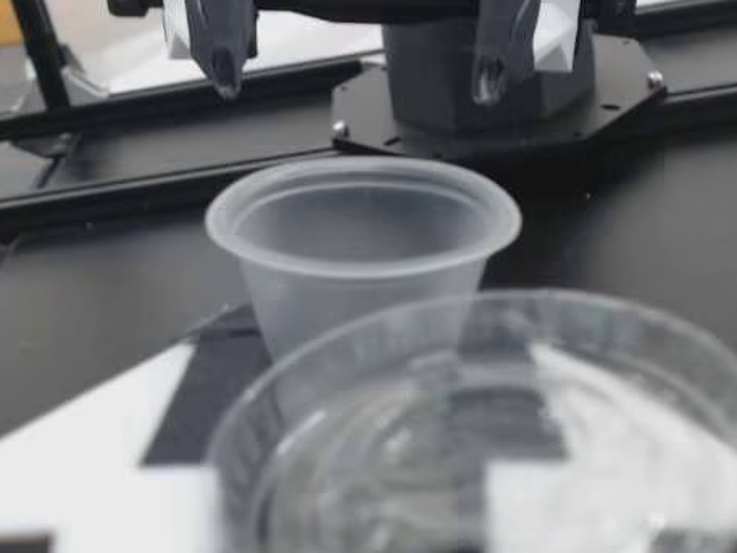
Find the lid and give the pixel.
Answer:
(500,473)

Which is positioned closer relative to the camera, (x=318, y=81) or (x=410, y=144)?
(x=410, y=144)

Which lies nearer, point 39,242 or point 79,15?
point 39,242

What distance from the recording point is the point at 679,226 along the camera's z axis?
0.53 metres

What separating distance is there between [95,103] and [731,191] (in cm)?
50.1

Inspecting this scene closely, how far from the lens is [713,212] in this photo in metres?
0.53

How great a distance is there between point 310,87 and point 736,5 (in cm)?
32.0

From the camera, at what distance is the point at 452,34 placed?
1.902 ft

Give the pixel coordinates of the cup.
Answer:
(365, 249)

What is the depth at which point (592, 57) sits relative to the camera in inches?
24.70

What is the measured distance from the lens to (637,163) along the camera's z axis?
1.966ft

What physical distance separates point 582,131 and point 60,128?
0.44m

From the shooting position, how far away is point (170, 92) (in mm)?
819

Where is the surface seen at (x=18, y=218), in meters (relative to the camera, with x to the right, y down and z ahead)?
(-0.230, -0.038, 0.673)

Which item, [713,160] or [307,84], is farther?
[307,84]

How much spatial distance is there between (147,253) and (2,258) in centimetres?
10.4

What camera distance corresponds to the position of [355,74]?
0.80 metres

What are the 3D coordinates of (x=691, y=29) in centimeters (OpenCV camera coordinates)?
(23.8, -18.2, 77.1)

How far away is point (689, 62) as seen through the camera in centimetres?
71.7
